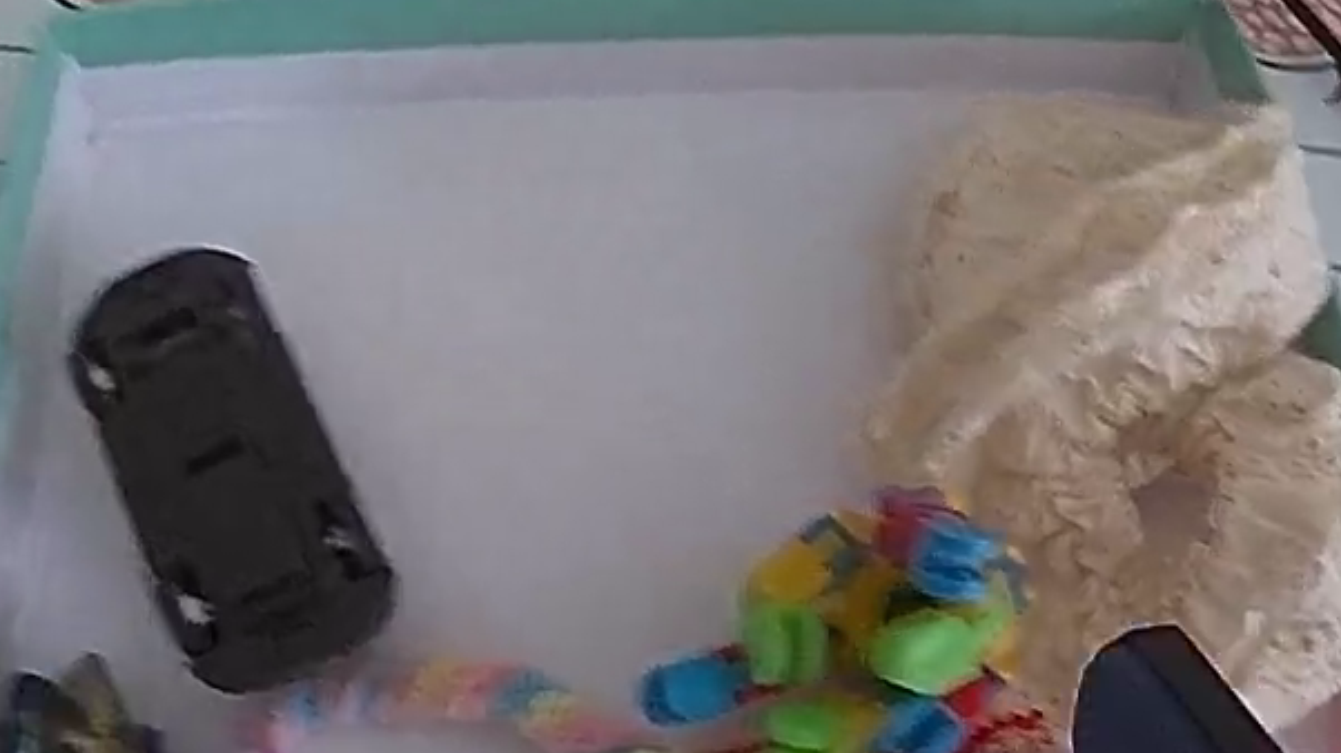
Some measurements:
Width of the black toy car at x=230, y=497 please.
I'd put it at 3.5 cm.
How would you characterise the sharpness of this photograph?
The image is somewhat soft and blurred, particularly along the lower edge.
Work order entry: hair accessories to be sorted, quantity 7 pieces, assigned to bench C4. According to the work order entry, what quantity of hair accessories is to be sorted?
7 pieces
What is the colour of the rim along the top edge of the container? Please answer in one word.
Green
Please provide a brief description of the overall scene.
A shallow container with a pale interior holds several small items. A dark toy car lies upside down on the left, while crumpled cream fabric pieces, at least one of them ring-shaped, rest on the right. Multicoloured items, including a cluster of bright blue, green, yellow and red pieces, lie along the bottom.
